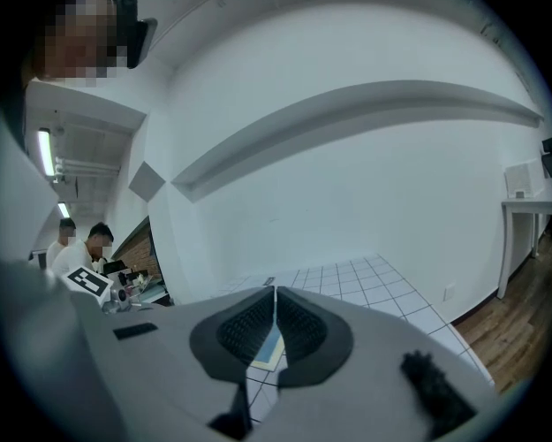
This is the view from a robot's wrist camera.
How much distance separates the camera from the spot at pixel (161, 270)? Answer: 0.885 metres
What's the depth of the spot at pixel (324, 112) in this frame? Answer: 0.494 metres
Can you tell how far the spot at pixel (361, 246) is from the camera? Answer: 0.530 metres
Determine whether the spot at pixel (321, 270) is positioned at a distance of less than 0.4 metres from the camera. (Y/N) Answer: N
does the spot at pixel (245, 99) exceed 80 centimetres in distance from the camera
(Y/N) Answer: N
